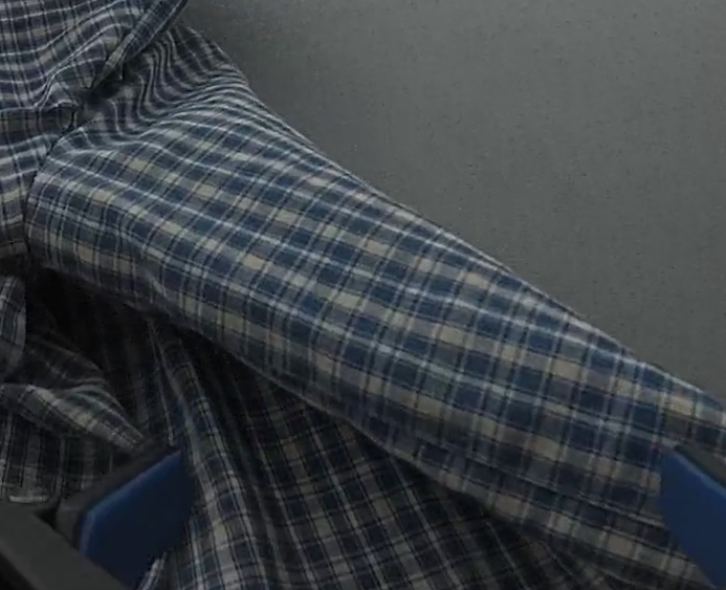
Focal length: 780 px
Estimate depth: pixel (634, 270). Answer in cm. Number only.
24.3
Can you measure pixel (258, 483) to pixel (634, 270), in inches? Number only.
5.4
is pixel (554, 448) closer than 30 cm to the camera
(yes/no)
yes
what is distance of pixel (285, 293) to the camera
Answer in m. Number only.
0.190
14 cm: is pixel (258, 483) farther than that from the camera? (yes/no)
yes
